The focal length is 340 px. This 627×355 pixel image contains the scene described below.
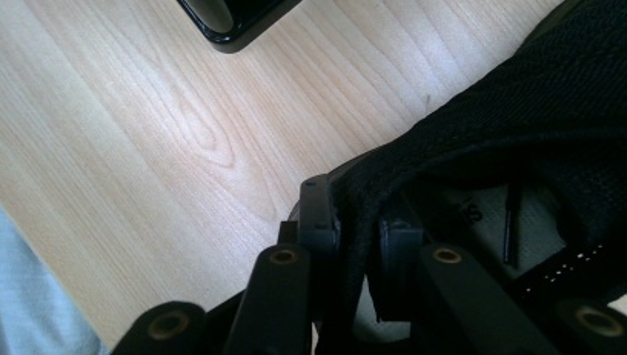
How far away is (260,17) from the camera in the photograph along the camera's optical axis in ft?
0.55

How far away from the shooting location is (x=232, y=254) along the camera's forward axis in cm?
18.1

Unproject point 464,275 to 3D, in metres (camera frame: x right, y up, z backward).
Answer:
(0.028, -0.018, -0.062)

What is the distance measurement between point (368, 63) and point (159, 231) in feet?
0.47

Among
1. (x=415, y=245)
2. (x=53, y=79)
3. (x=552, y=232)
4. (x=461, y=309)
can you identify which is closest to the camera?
(x=461, y=309)

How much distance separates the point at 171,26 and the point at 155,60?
0.066ft

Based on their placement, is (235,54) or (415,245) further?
(235,54)

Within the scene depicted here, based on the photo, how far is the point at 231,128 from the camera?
0.18 metres

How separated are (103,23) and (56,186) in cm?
9.4

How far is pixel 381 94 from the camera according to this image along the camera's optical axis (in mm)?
175

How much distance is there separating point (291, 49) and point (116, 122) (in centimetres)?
10.4

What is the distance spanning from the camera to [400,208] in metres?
0.08

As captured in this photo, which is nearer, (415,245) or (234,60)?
(415,245)

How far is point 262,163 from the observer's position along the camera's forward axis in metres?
0.18

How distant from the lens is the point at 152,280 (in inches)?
7.24

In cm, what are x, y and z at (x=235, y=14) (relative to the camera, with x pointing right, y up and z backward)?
(-3.9, 8.1, -16.6)

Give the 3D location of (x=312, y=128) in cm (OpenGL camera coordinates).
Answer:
(0.0, 2.6, -17.7)

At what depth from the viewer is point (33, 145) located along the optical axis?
7.36 inches

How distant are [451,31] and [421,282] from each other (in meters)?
0.15

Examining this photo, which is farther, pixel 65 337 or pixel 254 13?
pixel 65 337

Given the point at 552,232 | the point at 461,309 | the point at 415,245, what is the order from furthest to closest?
the point at 552,232
the point at 415,245
the point at 461,309

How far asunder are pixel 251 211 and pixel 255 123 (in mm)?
47

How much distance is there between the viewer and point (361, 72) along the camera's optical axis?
17.5 cm
